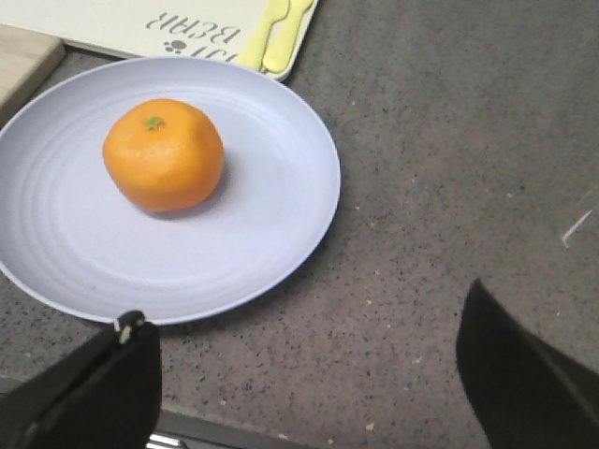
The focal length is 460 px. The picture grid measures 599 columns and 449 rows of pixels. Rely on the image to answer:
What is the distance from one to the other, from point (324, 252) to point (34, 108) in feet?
0.740

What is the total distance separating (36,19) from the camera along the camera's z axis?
421 millimetres

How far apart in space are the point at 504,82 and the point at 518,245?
0.185m

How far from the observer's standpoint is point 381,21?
1.561 feet

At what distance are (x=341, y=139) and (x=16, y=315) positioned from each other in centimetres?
25.4

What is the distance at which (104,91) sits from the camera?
0.354 m

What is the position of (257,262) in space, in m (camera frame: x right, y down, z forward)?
(-0.025, 0.031, 0.292)

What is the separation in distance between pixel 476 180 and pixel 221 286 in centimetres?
21.4

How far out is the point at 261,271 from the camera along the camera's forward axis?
0.283 metres

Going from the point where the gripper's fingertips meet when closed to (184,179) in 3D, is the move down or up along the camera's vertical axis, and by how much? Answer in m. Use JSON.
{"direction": "up", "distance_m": 0.053}

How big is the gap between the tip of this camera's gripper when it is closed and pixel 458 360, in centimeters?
3.8

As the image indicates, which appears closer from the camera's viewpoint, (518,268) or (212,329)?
(212,329)

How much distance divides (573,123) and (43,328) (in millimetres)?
440

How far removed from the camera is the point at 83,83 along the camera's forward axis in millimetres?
346

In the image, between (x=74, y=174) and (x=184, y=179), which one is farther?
(x=74, y=174)

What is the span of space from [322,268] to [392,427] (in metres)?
0.101

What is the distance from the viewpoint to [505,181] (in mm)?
362

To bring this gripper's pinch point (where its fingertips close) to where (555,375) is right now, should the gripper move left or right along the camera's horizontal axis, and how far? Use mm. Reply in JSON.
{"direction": "right", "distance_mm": 41}

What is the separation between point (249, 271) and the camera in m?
0.287

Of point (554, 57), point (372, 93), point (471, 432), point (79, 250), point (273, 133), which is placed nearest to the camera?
point (471, 432)

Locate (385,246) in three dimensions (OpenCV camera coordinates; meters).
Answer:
(0.061, 0.023, 0.317)

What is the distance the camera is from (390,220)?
330 mm

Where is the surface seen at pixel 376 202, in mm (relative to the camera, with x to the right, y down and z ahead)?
(59, -8, 339)

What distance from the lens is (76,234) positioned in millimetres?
301

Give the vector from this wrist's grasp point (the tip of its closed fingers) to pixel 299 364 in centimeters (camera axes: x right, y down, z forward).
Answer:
(-0.2, 5.4, 14.8)

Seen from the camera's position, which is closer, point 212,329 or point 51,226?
point 212,329

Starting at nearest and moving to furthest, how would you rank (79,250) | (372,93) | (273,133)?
(79,250)
(273,133)
(372,93)
